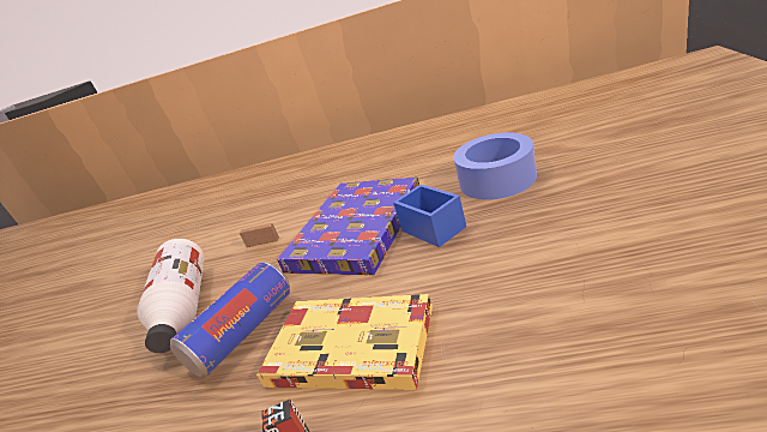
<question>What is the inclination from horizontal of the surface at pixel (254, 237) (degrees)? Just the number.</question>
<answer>89</answer>
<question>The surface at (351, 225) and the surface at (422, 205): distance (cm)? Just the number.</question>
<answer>10</answer>
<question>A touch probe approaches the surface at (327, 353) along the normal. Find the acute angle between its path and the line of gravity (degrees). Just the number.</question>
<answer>0</answer>
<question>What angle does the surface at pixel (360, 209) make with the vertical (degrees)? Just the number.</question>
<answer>90</answer>
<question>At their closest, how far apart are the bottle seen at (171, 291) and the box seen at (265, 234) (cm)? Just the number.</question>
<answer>6</answer>
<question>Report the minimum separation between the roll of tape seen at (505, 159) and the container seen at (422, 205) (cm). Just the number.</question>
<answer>6</answer>
